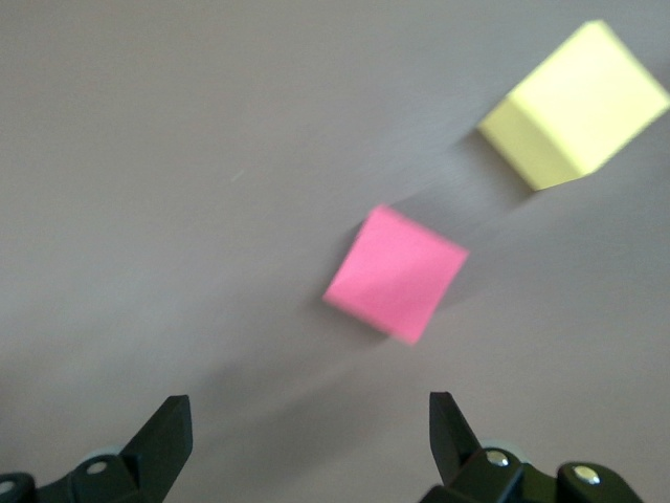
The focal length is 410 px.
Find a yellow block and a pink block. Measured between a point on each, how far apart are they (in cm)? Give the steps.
Yellow block: pixel (592, 96), depth ≈ 22.0 cm
Pink block: pixel (396, 272), depth ≈ 23.3 cm
Difference across the image ≈ 14.4 cm
Depth difference = 23.3 - 22.0 = 1.3 cm
Total distance = sqrt(difference across the image^2 + depth difference^2) = sqrt(14.4^2 + 1.3^2) = 14.5 cm
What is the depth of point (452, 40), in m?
0.282
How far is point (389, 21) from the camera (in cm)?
28.4
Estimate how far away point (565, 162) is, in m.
0.234
